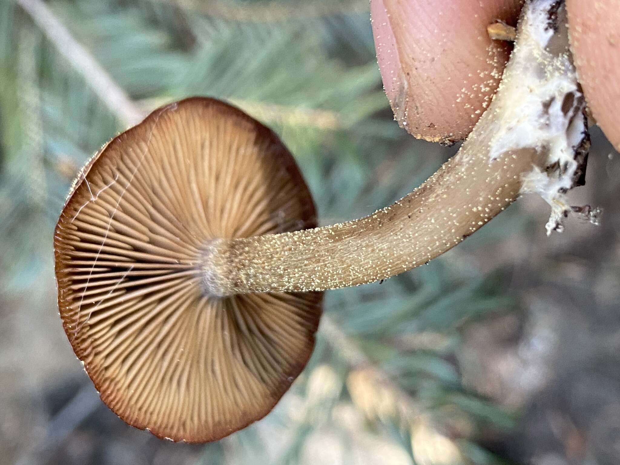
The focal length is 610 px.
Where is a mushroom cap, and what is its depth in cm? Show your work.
Location: (160, 281)
Edge pixels: (180, 102), (185, 440)
Apparent span = sqrt((185 - 180)^2 + (440 - 102)^2) = 338 px
Physical span: about 3.3 cm
Distance = focal length * physical span / apparent span = 610 * 3.3 / 338 = 6.0 cm
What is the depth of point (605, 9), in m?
0.043
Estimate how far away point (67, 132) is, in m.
0.076
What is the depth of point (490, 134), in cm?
5.0
